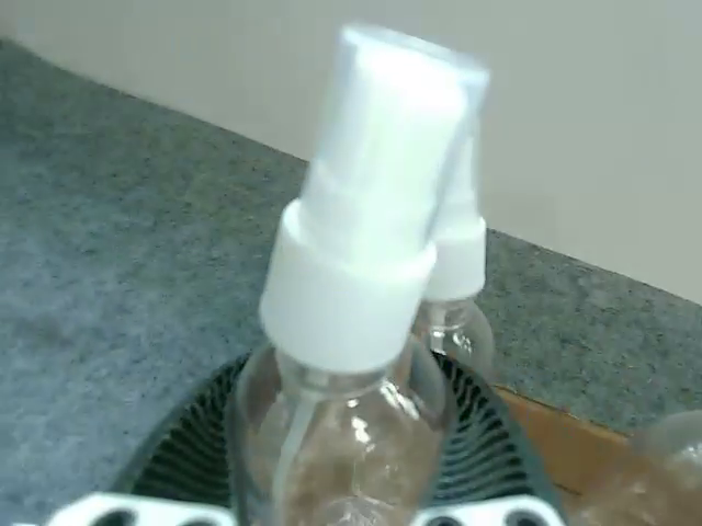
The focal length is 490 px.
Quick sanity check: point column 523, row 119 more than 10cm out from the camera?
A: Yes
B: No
A: Yes
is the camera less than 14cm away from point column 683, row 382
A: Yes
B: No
B: No
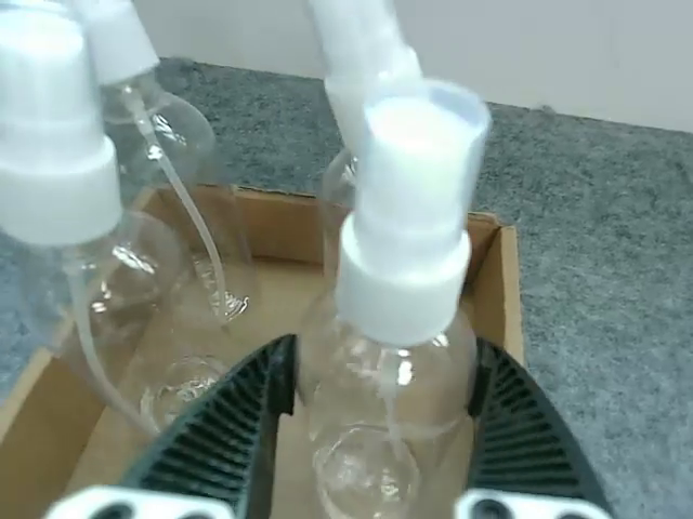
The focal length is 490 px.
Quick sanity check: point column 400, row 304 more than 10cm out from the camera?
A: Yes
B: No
B: No
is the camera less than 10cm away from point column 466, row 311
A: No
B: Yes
A: No
